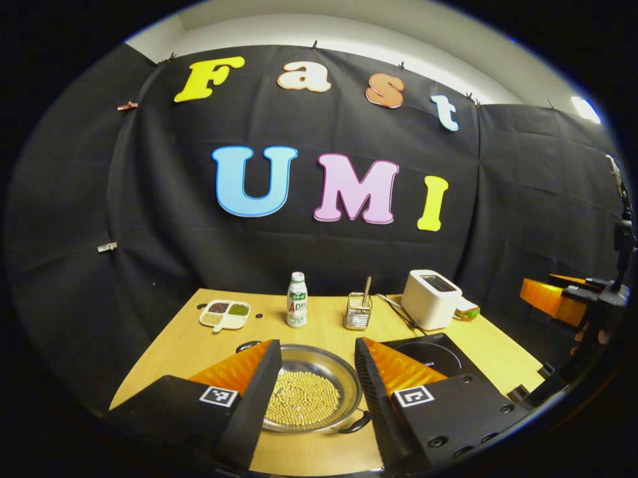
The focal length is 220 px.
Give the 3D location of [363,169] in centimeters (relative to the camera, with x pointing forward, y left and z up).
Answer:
(82.2, -18.3, 32.6)

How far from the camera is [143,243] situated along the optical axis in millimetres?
689

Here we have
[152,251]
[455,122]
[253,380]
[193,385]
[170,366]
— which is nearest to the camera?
[193,385]

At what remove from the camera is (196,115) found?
0.63 meters

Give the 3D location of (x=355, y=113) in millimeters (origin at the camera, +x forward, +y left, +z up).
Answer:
(757, -161, 616)

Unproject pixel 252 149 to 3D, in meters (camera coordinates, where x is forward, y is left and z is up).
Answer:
(0.721, 0.254, 0.391)

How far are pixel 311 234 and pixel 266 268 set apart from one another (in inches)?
9.67

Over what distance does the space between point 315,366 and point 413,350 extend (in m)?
0.25

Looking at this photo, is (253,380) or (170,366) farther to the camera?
(170,366)

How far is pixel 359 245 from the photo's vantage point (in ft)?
2.93

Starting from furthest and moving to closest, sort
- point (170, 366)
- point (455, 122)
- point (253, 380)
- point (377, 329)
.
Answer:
point (455, 122)
point (377, 329)
point (170, 366)
point (253, 380)

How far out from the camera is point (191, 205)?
719mm

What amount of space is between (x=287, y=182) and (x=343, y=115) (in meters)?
0.41

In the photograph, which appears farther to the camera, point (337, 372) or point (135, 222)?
point (135, 222)

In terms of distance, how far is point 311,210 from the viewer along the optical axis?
827mm

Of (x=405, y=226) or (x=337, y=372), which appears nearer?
(x=337, y=372)

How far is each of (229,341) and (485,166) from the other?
149.6cm

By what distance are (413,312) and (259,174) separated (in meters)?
0.80

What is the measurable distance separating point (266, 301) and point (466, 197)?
3.750ft

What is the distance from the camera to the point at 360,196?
84.4cm

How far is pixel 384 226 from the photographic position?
89.5 centimetres

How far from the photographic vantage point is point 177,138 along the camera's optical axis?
2.086 ft

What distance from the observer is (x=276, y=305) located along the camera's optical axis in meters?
0.74
